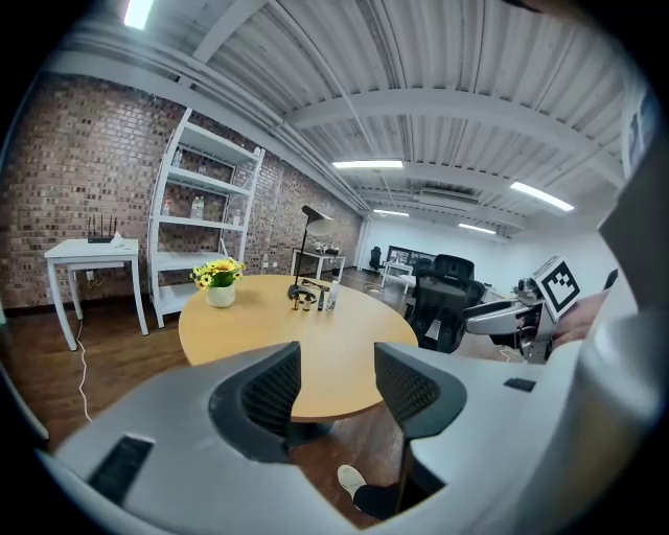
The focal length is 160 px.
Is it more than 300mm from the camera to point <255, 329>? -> yes
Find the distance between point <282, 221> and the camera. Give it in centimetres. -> 299.3
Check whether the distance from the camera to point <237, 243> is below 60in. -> no
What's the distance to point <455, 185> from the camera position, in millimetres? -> 3051
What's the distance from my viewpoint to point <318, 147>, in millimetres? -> 2968
